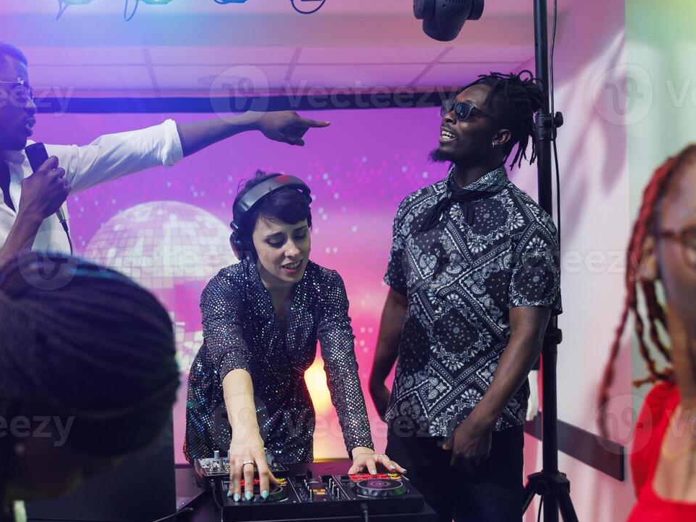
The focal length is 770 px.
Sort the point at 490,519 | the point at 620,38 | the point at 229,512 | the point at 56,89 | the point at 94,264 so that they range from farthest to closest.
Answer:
the point at 56,89 > the point at 620,38 > the point at 490,519 > the point at 229,512 > the point at 94,264

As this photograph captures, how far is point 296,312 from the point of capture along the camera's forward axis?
2.44 metres

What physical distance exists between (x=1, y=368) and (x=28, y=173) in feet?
5.67

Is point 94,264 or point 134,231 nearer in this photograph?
point 94,264

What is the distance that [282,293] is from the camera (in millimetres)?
2460

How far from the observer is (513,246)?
7.53 feet

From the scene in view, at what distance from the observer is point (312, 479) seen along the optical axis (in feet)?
6.42

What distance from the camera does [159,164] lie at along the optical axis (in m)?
2.69

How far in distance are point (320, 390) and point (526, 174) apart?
5.24 feet

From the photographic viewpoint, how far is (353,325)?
14.7 feet

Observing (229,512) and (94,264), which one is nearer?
(94,264)

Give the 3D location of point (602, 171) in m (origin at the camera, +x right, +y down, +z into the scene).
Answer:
(1.02, -0.36, 3.22)

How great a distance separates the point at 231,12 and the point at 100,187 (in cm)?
135

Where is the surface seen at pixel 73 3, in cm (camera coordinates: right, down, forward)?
(-106, -99, 294)

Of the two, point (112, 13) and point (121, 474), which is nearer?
point (121, 474)

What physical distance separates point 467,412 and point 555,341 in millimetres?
564

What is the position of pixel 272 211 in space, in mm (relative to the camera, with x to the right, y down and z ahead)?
(-235, -152, 2377)

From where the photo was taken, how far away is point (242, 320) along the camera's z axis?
2384mm

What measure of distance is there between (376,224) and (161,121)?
136cm

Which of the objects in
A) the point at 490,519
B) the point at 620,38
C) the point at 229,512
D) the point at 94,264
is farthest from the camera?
the point at 620,38

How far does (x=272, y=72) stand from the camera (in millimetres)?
4077

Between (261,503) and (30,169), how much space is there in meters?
1.34

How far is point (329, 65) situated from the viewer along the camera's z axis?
4001mm
